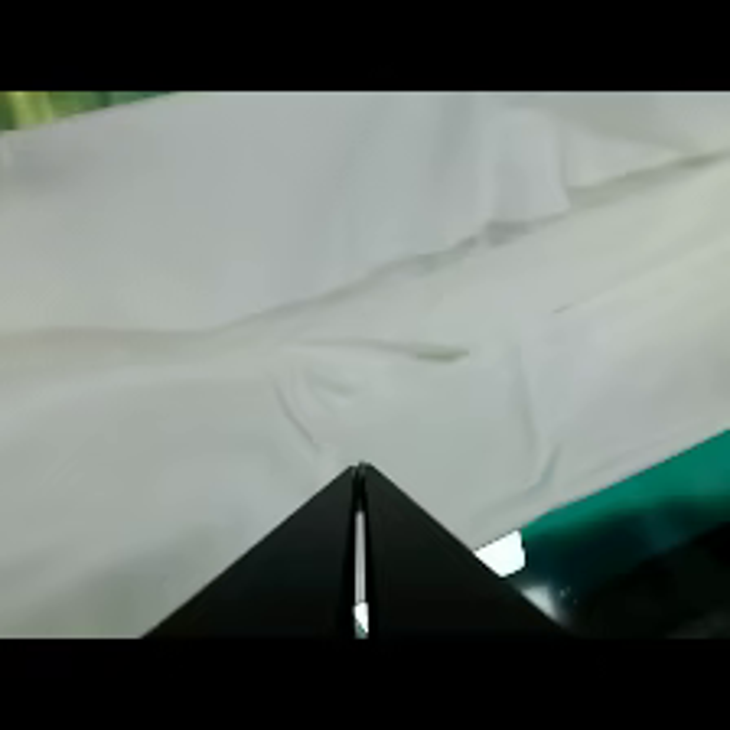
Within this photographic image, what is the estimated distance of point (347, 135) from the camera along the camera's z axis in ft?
0.917

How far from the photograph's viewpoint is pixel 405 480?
1.033ft

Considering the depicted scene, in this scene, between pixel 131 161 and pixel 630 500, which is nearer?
pixel 131 161

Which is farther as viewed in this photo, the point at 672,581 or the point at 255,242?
the point at 672,581

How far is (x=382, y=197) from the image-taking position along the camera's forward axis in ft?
0.946

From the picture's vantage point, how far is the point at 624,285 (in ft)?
1.091

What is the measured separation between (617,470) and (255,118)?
218 mm

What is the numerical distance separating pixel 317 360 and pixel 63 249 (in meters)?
0.096

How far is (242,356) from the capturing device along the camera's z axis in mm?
282

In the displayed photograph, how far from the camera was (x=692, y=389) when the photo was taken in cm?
35.7

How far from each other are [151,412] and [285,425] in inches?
1.94

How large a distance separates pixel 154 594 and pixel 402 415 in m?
0.115

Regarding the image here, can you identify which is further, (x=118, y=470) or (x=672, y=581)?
(x=672, y=581)

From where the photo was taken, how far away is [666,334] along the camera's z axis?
0.346m

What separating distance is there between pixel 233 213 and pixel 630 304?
0.176m

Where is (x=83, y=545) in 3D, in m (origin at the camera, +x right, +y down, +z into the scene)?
(-0.091, 0.060, 0.277)

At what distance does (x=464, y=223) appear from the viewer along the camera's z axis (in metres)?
0.302

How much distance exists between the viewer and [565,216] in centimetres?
31.6

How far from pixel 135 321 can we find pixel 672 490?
0.847ft

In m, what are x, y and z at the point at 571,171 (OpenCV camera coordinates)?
(0.093, -0.083, 0.313)

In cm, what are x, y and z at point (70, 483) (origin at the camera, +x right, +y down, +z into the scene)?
(-9.4, 3.7, 27.1)
